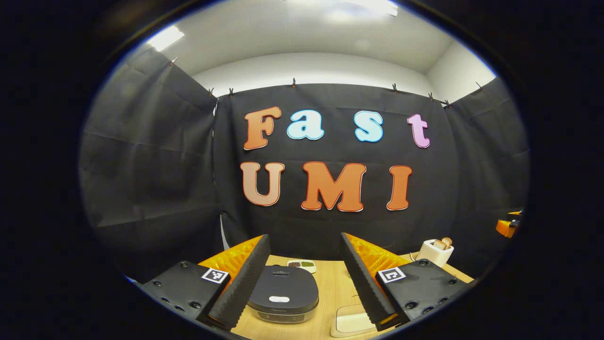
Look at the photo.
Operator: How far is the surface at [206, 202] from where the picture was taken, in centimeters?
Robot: 88.5 cm
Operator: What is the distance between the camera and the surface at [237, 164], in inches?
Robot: 40.1 in
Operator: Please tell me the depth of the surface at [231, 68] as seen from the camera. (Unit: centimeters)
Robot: 109.5 cm
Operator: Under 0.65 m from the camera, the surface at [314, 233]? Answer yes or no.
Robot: no
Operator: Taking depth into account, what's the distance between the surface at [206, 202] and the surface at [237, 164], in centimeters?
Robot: 38.6 cm
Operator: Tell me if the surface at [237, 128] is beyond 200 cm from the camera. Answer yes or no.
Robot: no
